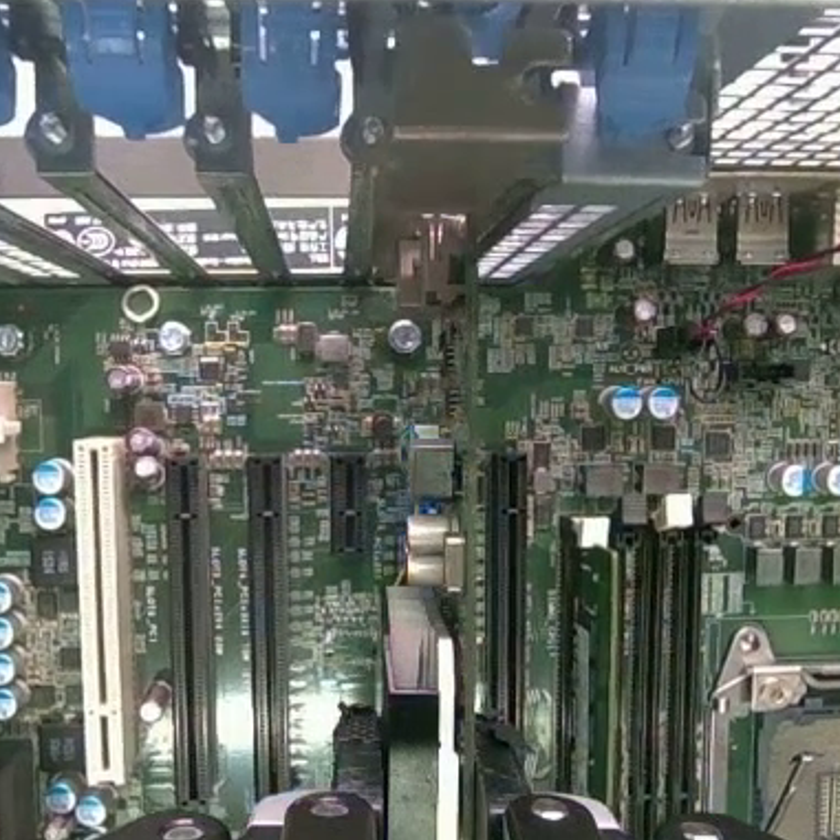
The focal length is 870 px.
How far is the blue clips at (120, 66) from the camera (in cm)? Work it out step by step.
Real size: about 1.2 cm
Opposite edges: (73, 74), (178, 58)
Apparent size = sqrt((178 - 73)^2 + (74 - 58)^2) = 106 px
Depth = focal length * real size / apparent size = 870 * 1.2 / 106 = 9.8 cm
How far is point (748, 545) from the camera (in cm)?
23.2
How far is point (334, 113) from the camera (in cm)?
10.6
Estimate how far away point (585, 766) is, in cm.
23.1
